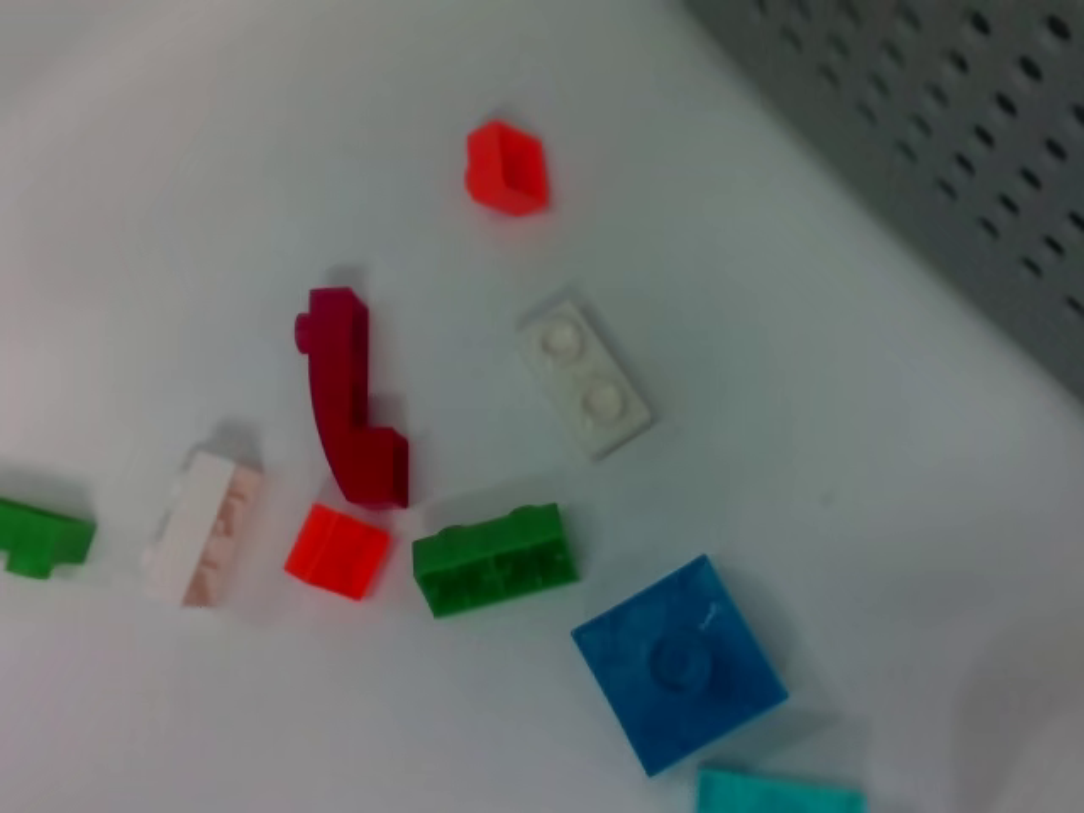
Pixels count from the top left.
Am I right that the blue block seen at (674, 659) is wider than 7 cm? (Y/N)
N
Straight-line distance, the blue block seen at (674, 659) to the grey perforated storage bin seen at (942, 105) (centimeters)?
Somewhere around 11.2 cm.
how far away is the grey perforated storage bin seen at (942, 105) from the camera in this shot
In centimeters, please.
Roughly 16.8 cm from the viewpoint.
